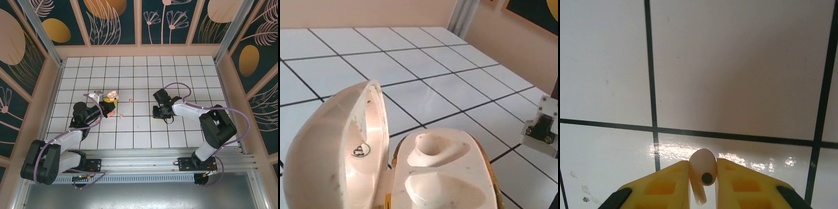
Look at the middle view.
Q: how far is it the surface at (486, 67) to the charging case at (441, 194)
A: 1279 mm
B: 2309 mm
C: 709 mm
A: C
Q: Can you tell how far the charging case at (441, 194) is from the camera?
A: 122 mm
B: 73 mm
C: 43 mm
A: B
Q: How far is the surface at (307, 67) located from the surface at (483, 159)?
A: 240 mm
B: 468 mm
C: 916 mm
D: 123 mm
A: B
